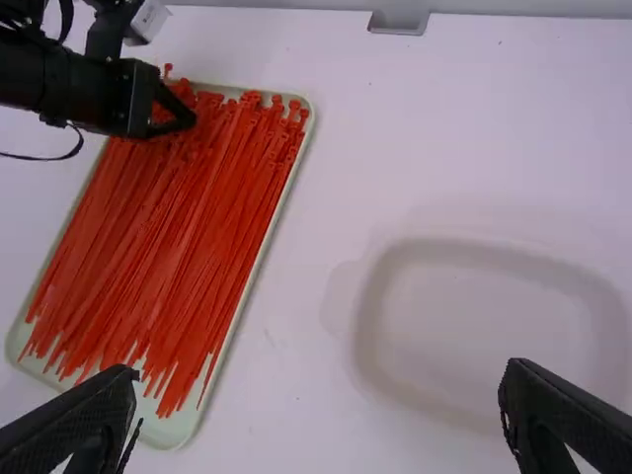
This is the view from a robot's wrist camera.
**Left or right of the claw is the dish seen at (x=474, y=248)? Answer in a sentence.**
That's right.

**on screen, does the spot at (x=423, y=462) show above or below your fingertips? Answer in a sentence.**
In the picture, the spot at (x=423, y=462) is below the fingertips.

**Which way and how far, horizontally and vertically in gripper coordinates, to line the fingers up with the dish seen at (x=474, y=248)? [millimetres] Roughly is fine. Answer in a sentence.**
It's 122 millimetres right and 65 millimetres down.

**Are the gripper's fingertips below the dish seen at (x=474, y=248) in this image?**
Yes.

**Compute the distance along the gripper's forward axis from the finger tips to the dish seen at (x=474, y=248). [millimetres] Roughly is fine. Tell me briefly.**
Around 202 millimetres to go.

